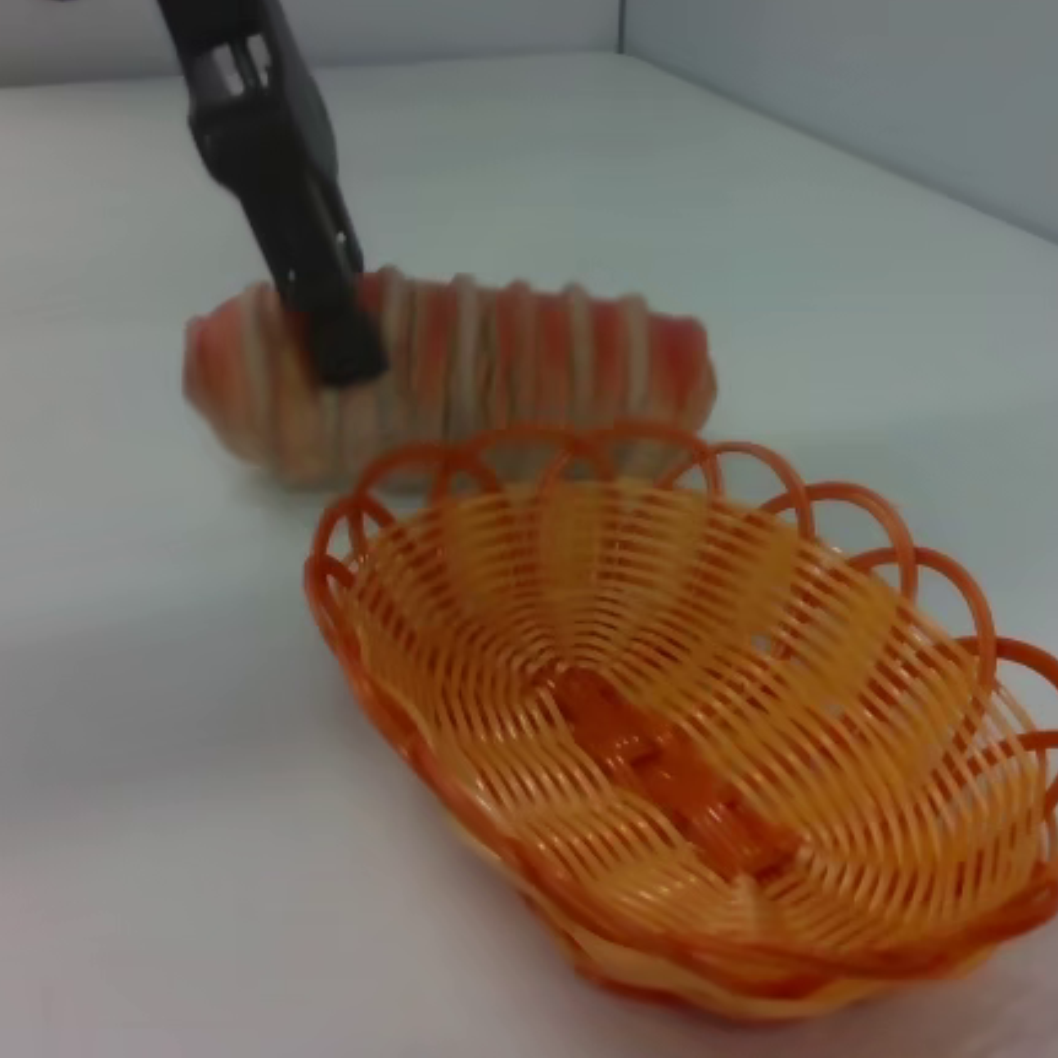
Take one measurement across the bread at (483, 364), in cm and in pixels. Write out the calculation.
Physical span ≈ 13.7 cm
Edge pixels: (190, 399), (705, 338)
Span in pixels = √((705 - 190)² + (399 - 338)²) = 519 px
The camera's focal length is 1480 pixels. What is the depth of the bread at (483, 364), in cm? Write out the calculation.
Depth = focal length × physical span / span in pixels = 1480 × 13.7 / 519 = 39.1 cm
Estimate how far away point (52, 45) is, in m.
0.79
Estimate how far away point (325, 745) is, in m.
0.31
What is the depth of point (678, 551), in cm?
33.6
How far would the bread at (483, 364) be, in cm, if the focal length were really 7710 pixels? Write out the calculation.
Depth = focal length × physical span / span in pixels = 7710 × 13.7 / 519 = 203.5 cm
